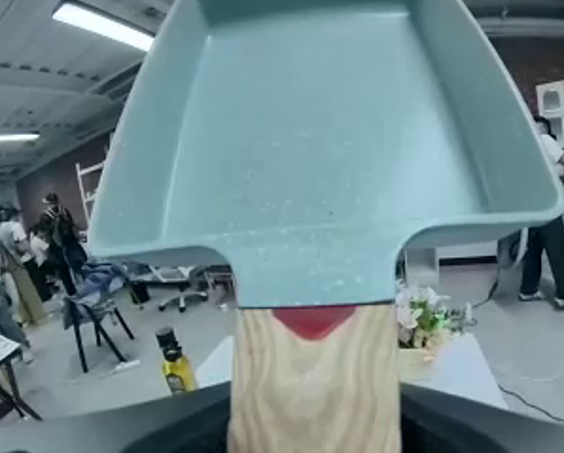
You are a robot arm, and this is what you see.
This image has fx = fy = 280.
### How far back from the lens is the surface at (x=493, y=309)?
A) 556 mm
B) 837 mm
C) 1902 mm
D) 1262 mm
C)

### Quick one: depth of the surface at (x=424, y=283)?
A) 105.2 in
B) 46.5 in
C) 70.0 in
A)

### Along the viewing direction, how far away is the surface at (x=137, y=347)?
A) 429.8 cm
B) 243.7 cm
B)

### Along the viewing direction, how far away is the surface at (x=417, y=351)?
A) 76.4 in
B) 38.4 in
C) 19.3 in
C)

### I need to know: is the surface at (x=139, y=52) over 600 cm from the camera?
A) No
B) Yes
A)

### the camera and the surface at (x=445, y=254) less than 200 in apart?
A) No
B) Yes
B)

